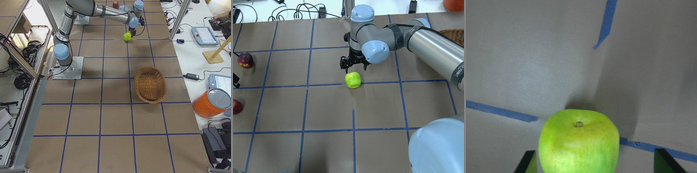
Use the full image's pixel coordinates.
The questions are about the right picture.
in-plane offset from the gripper's centerline to the green apple at (x=579, y=146) (cm; use signs: + is right and down): (-1.3, -0.5)
